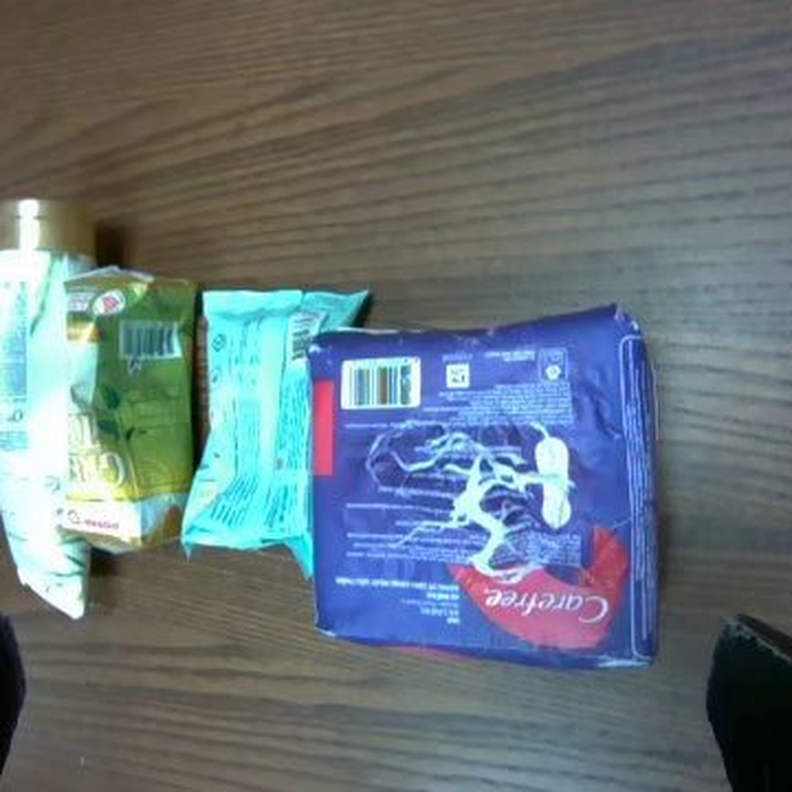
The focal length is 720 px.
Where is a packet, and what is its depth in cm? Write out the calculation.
Location: (247, 509)
Edges: (234, 547), (286, 290)
Size in the image = √((286 − 234)² + (547 − 290)²) = 262 px
True size ≈ 12.3 cm
Distance = focal length × true size / size in the image = 720 × 12.3 / 262 = 33.8 cm
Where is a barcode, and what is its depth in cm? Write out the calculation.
Location: (379, 381)
Edges: (344, 383), (419, 383)
Size in the image = 419 − 344 = 75 px
True size ≈ 3.0 cm
Distance = focal length × true size / size in the image = 720 × 3.0 / 75 = 28.8 cm
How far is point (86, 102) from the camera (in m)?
0.420
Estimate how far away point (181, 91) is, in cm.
39.4
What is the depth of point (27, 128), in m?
0.439
